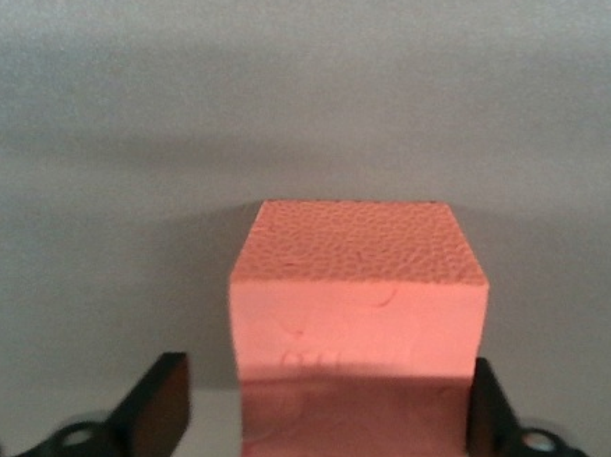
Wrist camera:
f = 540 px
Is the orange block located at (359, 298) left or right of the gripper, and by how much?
right 11 mm
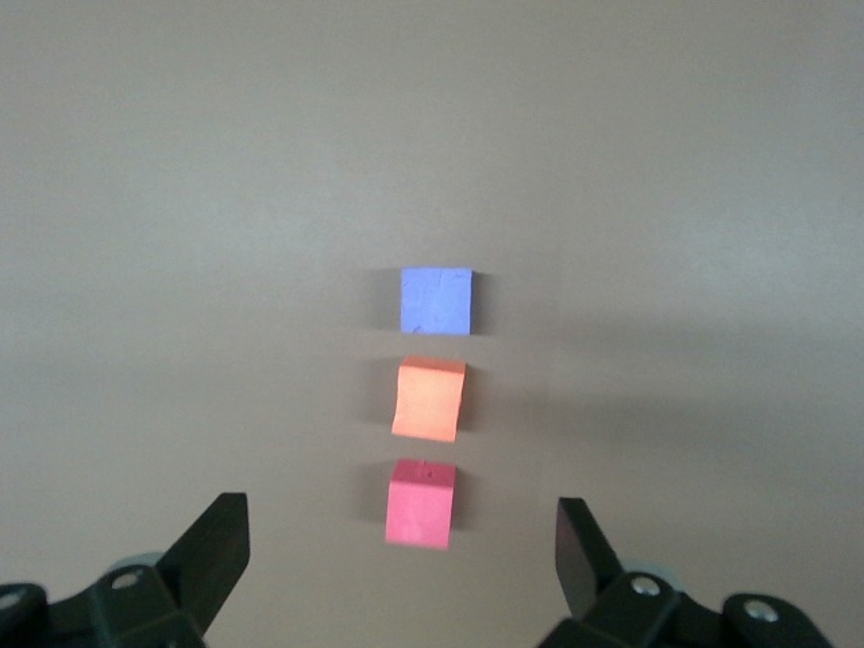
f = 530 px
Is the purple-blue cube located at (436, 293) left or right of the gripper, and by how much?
right 10 mm
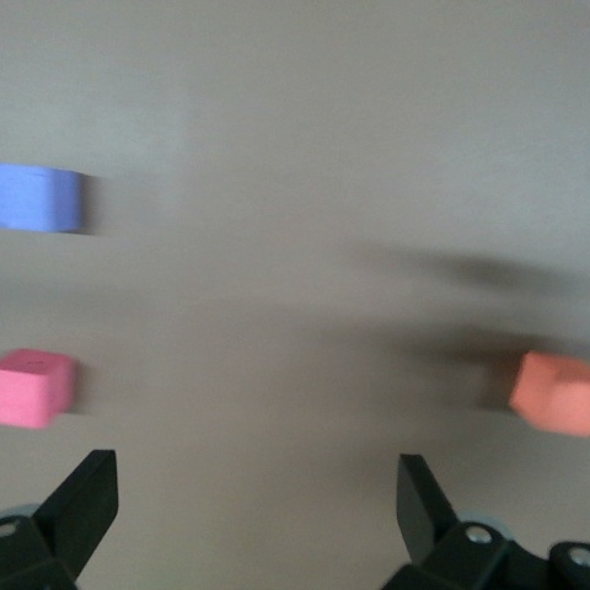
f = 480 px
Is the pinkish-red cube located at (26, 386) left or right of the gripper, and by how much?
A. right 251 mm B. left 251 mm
B
